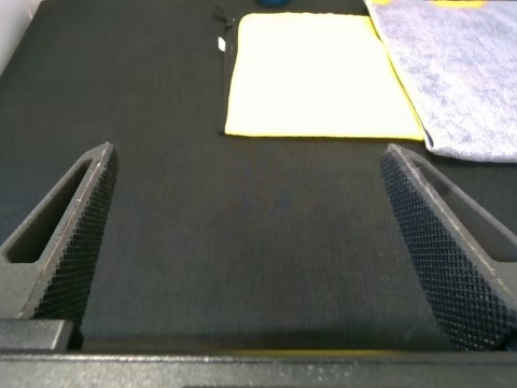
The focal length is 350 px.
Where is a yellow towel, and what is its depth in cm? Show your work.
Position in the image: (316, 75)
Opposite edges: (232, 73), (396, 78)
Span in pixels = sqrt((396 - 232)^2 + (78 - 73)^2) = 164 px
Real span ≈ 22.1 cm
Distance = focal length * real span / span in pixels = 350 * 22.1 / 164 = 47.2 cm
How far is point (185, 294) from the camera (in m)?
0.29
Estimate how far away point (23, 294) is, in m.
0.07
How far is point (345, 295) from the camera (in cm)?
29.4
